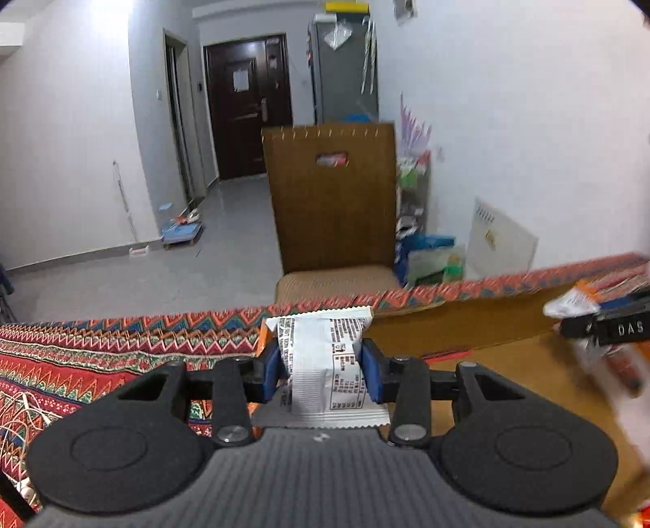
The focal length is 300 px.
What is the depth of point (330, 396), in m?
0.121
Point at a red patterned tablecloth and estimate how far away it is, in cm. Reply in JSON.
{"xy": [81, 358], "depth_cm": 28.1}
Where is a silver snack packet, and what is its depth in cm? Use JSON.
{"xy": [322, 358], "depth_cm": 12.7}
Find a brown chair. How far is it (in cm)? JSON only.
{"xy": [333, 202], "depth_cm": 87.4}
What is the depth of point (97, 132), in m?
1.725
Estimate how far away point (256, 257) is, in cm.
207.6
